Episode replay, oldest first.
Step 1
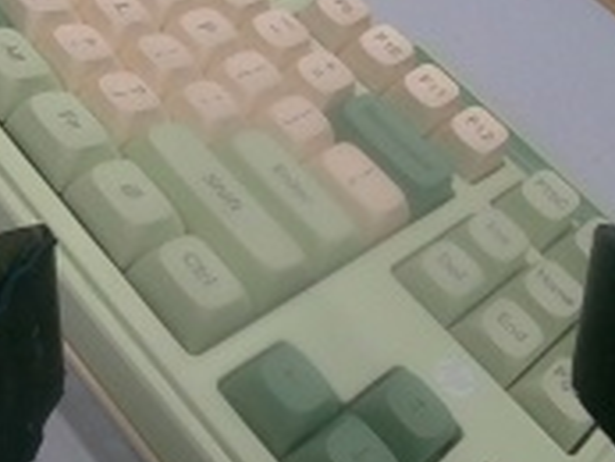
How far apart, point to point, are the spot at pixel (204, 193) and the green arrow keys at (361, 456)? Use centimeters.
Taking depth into account, the spot at pixel (204, 193) and the green arrow keys at (361, 456) are 6.6cm apart.

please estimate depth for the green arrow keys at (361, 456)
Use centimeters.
The green arrow keys at (361, 456) have a depth from the camera of 14.4cm.

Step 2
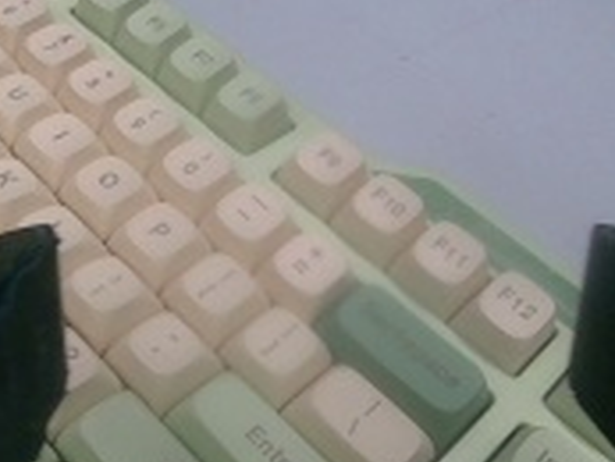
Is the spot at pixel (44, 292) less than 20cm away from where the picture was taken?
yes

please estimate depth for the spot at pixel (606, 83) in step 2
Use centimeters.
From the lens, the spot at pixel (606, 83) in step 2 is about 33.0cm away.

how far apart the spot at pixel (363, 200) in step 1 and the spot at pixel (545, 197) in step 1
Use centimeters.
The 3D distance between the spot at pixel (363, 200) in step 1 and the spot at pixel (545, 197) in step 1 comes to 5.5cm.

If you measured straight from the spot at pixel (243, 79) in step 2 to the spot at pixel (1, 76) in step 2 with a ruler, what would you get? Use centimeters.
Going straight from the spot at pixel (243, 79) in step 2 to the spot at pixel (1, 76) in step 2 covers 6.3cm.

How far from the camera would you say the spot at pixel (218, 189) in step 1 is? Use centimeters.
The spot at pixel (218, 189) in step 1 appears at a camera distance of 17.3cm.

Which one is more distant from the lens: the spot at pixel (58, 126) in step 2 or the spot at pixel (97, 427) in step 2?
Comparing the spot at pixel (97, 427) in step 2 and the spot at pixel (58, 126) in step 2, the more distant object is the spot at pixel (58, 126) in step 2.

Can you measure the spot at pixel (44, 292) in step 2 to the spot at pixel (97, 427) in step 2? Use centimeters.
A straight line from the spot at pixel (44, 292) in step 2 to the spot at pixel (97, 427) in step 2 would be 5.5cm long.

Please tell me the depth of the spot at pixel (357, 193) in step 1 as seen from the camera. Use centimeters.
Measured from the camera, the spot at pixel (357, 193) in step 1 is 19.1cm away.

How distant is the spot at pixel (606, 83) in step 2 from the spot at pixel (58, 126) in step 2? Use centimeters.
The spot at pixel (606, 83) in step 2 lies at a distance from the spot at pixel (58, 126) in step 2 of about 23.6cm.

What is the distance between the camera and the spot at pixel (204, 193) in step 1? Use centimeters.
The depth of the spot at pixel (204, 193) in step 1 is 17.1cm.

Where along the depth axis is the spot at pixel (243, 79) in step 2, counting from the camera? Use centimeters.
The image puts the spot at pixel (243, 79) in step 2 at a depth of 20.6cm.

